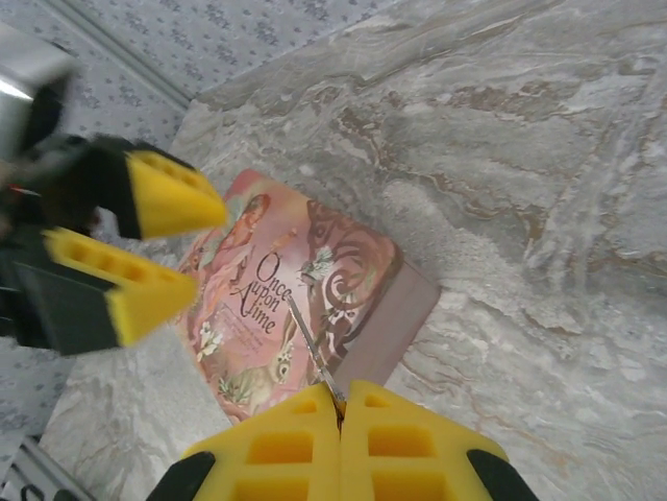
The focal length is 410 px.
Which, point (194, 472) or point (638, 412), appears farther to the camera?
point (638, 412)

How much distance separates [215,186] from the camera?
0.66 m

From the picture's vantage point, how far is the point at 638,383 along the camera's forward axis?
238 millimetres

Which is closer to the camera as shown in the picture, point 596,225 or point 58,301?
point 58,301

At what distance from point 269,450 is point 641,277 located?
0.920 ft

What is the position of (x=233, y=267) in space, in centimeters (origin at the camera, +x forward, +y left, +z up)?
(38.4, 9.5, -1.6)

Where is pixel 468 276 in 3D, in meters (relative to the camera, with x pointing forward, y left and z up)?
(0.331, -0.109, -0.020)

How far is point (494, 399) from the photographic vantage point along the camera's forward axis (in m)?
0.28

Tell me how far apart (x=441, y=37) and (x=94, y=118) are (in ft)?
2.22

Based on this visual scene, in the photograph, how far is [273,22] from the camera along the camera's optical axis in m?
0.68

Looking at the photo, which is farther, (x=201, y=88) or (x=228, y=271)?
(x=201, y=88)

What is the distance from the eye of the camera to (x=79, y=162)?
0.21 meters

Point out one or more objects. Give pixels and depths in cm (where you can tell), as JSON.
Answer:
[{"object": "thin silver key", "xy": [310, 346]}, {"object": "box", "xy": [314, 283], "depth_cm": 31.2}]

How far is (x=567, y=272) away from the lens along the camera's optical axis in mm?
286

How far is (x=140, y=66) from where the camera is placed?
0.84m

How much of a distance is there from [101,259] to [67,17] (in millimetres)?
821

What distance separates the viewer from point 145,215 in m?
0.25

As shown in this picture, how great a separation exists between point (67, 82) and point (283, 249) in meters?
0.20
